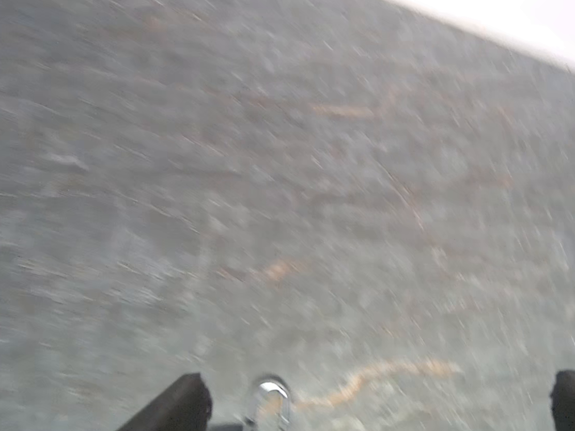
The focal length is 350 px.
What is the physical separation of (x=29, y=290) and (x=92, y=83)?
18.5 cm

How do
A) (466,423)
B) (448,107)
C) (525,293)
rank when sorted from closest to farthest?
(466,423) < (525,293) < (448,107)

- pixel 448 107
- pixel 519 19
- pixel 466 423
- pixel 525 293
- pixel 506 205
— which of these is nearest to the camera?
pixel 466 423

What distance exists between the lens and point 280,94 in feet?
1.286

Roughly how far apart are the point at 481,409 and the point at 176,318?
0.903ft

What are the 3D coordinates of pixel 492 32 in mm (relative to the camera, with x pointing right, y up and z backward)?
(295, 250, -441)

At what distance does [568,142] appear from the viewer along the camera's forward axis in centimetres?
38.2

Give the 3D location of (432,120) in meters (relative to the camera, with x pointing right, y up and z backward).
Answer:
(0.174, 0.108, -0.387)

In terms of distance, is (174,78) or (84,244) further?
(174,78)

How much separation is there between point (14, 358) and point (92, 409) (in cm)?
6.6

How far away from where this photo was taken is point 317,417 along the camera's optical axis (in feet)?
0.964

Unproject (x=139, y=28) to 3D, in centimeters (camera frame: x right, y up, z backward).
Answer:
(-15.1, 18.9, -41.3)

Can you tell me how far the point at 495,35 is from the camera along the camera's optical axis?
439mm

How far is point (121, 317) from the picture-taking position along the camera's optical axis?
12.63 inches

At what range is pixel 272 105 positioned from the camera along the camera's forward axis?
38.6 centimetres

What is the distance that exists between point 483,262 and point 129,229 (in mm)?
338

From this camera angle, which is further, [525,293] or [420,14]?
[420,14]

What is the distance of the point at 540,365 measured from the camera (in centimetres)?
30.0

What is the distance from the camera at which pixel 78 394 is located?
30.4 cm

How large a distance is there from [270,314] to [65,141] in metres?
0.236

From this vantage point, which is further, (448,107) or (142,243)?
(448,107)

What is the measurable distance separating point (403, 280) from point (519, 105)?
0.283m

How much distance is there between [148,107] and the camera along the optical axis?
1.253ft
